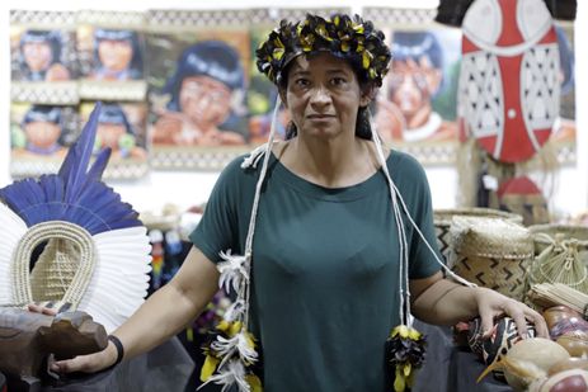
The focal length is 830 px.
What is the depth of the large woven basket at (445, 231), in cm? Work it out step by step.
Opposite edges: (442, 254), (520, 215)
Physical size: about 25.1 cm
Size in the image = sqrt((520 - 442)^2 + (254 - 215)^2) = 87 px
Distance = focal length * physical size / size in the image = 830 * 25.1 / 87 = 239.5 cm
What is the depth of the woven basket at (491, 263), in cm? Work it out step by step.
Opposite edges: (451, 254), (534, 254)
Physical size: about 20.0 cm
Size in the image = 534 - 451 = 83 px
Distance = focal length * physical size / size in the image = 830 * 20.0 / 83 = 200.0 cm
